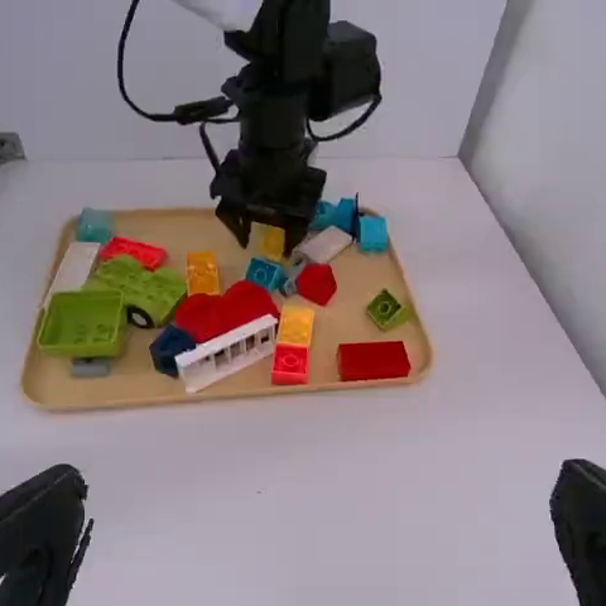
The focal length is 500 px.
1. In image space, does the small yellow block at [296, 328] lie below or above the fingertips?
above
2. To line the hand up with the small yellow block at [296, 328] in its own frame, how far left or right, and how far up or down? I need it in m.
0.024 to the left, 0.153 down
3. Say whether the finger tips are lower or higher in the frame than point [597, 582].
higher
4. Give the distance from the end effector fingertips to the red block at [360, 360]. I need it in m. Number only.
0.371
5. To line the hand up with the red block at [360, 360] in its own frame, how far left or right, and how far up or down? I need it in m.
0.037 to the right, 0.173 down
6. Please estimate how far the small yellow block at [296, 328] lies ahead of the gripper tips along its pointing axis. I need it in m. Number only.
0.352
